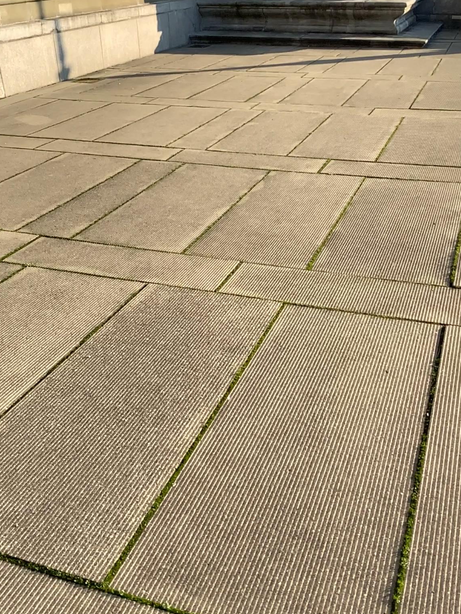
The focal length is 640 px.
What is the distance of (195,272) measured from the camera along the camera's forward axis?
11.2 ft

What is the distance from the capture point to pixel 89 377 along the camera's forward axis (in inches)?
102

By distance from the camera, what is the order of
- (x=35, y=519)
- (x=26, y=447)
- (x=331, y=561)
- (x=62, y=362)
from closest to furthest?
1. (x=331, y=561)
2. (x=35, y=519)
3. (x=26, y=447)
4. (x=62, y=362)

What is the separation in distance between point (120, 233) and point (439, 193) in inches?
85.3

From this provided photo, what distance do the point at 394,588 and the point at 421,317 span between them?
1.50 m

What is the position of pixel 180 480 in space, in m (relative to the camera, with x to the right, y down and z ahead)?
(-0.16, 0.56, 2.06)

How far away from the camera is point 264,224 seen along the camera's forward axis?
3.99 meters

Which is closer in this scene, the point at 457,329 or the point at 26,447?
the point at 26,447

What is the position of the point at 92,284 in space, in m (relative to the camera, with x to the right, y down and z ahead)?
(-0.71, -0.12, 3.34)

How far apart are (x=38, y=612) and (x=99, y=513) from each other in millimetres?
352

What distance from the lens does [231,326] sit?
114 inches

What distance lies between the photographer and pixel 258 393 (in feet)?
8.02

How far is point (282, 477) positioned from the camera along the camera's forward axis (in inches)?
80.3

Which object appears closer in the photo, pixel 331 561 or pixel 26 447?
pixel 331 561

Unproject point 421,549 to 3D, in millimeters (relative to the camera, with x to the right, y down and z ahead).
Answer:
(533, 677, 1758)

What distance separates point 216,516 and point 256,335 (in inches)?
41.4

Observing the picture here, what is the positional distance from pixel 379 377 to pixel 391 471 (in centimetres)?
53

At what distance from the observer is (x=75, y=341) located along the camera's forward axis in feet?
9.32

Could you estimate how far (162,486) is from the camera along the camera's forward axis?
47 centimetres

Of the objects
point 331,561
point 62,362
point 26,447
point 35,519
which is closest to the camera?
point 331,561

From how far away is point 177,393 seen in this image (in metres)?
2.46

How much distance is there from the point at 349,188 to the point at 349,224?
0.68 m
